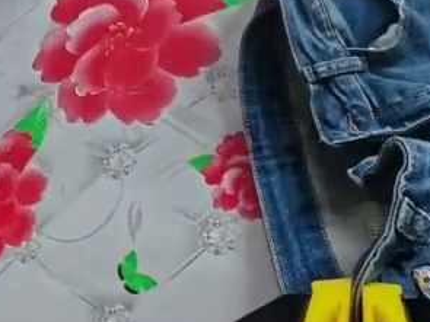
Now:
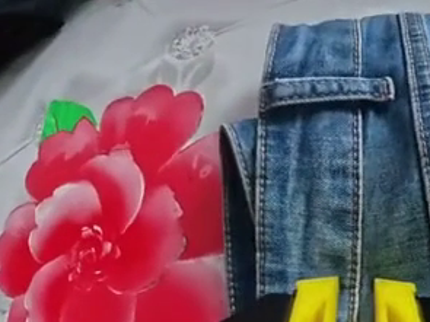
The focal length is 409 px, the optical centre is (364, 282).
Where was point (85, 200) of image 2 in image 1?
[107, 12]
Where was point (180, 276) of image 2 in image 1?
[182, 31]
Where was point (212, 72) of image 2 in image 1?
out of view
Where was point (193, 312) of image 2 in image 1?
[193, 45]
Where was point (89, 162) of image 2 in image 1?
out of view
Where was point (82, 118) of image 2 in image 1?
out of view
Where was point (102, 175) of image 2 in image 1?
out of view
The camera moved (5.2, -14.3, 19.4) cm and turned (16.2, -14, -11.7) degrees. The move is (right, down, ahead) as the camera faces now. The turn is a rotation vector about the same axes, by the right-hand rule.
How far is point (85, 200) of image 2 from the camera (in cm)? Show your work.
Match in image 1: (107, 12)
Lens distortion: too large to triangulate
Depth by eye ≈ 20.4 cm
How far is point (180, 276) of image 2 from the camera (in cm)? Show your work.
Match in image 1: (182, 31)
Lens distortion: too large to triangulate
Depth by eye ≈ 19.0 cm
